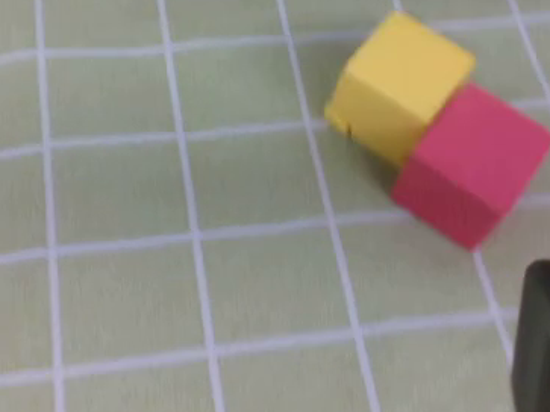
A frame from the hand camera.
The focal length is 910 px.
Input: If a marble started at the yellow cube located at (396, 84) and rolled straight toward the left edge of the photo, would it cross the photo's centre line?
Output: yes
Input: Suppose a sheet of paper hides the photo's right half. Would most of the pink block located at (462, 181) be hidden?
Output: yes
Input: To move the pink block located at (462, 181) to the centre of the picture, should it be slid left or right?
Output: left
